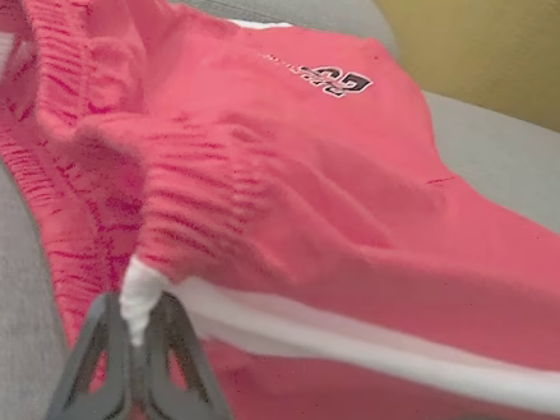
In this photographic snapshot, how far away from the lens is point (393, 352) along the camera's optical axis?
0.153 meters

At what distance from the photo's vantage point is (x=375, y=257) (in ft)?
0.492

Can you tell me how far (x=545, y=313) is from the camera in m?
0.177

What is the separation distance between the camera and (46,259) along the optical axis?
7.18 inches

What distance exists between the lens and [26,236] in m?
0.187

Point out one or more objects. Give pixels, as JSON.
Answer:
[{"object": "gathered waistband", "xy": [199, 179]}]

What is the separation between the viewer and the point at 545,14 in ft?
2.239

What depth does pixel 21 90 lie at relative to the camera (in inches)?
8.45

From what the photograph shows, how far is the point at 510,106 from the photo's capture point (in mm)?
733

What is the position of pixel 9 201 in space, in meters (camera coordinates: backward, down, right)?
(-0.196, -0.004, -0.089)
